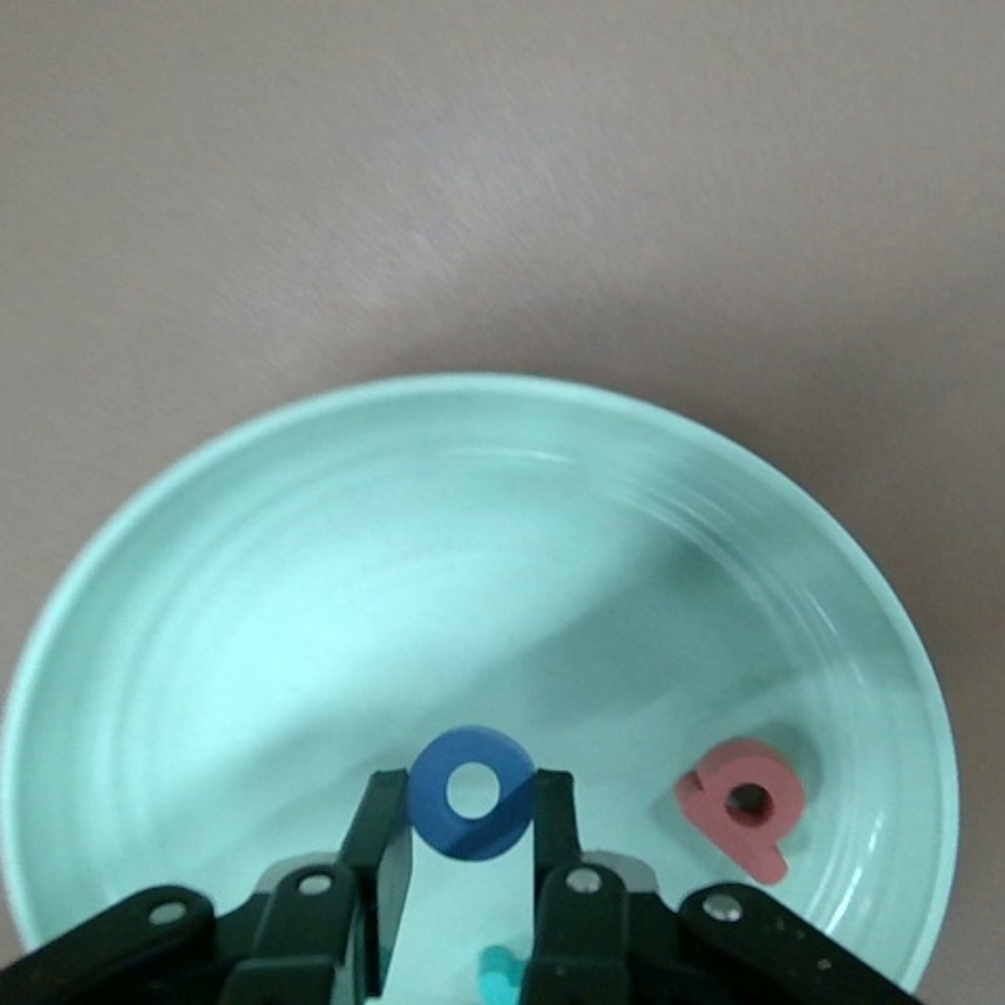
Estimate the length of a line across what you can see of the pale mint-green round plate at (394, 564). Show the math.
Real size ≈ 18.2 cm
Opposite edges: (26, 649), (938, 690)
Size in the image = √((938 − 26)² + (690 − 649)²) = 913 px
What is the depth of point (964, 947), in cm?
20.4
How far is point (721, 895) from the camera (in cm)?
11.0
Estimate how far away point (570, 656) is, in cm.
18.4
